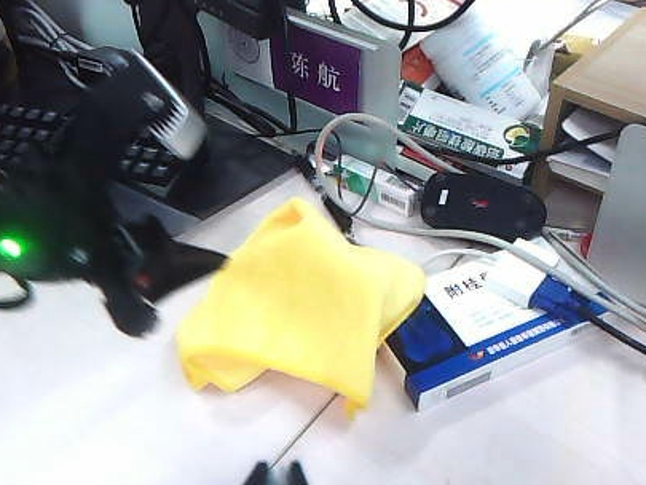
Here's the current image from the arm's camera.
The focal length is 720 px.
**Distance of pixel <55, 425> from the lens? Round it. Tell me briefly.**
54 cm.

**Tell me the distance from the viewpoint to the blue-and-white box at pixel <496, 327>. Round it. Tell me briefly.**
Depth: 57 cm.

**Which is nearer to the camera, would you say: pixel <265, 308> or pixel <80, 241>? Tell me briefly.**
Pixel <80, 241> is closest.

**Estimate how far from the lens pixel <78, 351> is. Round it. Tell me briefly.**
Depth: 59 cm.

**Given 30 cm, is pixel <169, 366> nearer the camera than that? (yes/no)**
No.

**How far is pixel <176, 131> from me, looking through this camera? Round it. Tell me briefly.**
Maybe 37 cm.

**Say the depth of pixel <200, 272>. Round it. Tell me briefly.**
It's 45 cm away.

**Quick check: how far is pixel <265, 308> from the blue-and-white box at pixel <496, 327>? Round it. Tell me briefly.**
Just about 18 cm.

